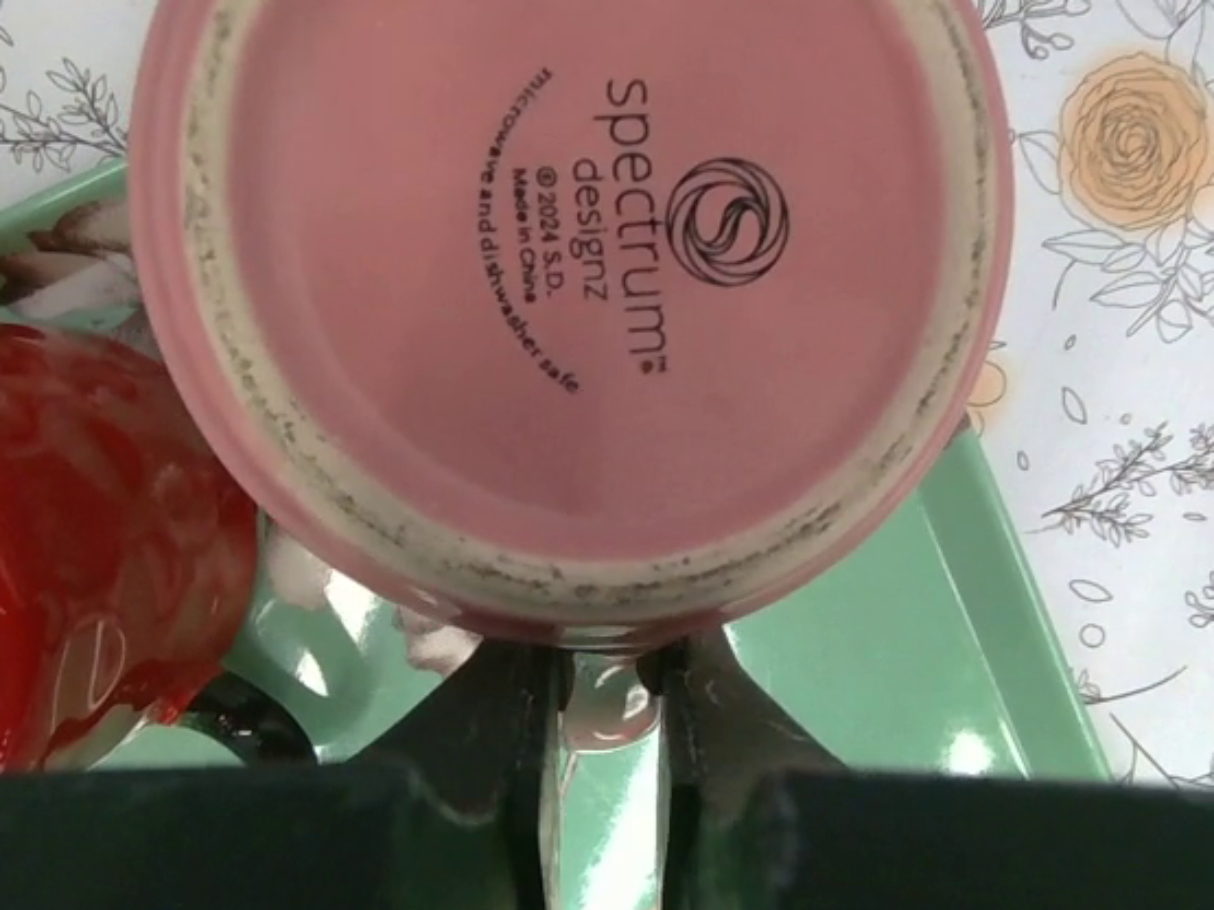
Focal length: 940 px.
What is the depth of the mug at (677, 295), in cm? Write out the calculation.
Real span ~ 8.7 cm
Edges: (145, 295), (1000, 295)
Span in the image = 1000 - 145 = 855 px
Distance = focal length * real span / span in the image = 940 * 8.7 / 855 = 9.6 cm
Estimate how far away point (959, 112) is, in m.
0.10
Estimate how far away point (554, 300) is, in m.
0.10
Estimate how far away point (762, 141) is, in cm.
9.5
